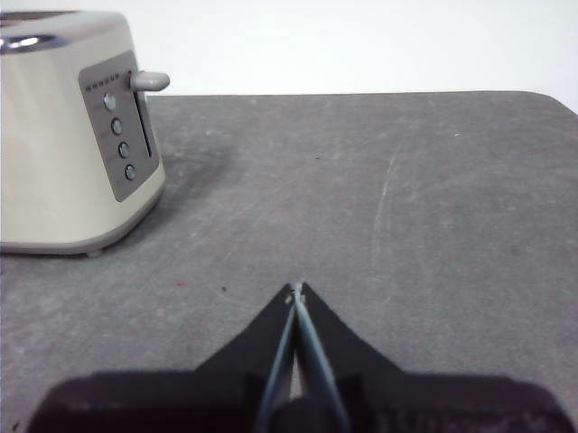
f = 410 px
measured fingertip distance to the toaster	262 mm
